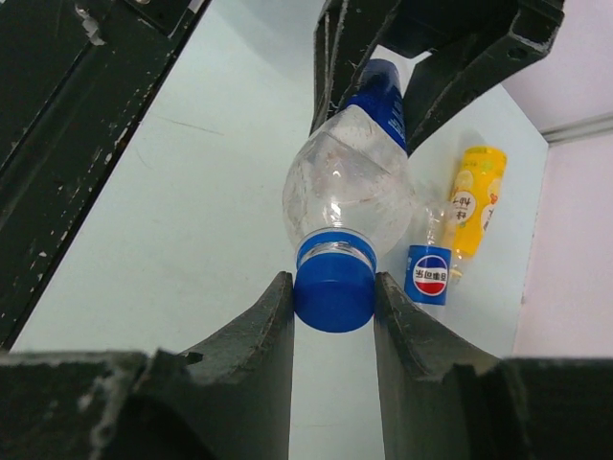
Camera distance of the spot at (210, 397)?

About 5.9 cm.

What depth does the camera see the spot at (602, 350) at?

About 62.6 cm.

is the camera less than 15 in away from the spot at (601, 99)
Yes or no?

No.

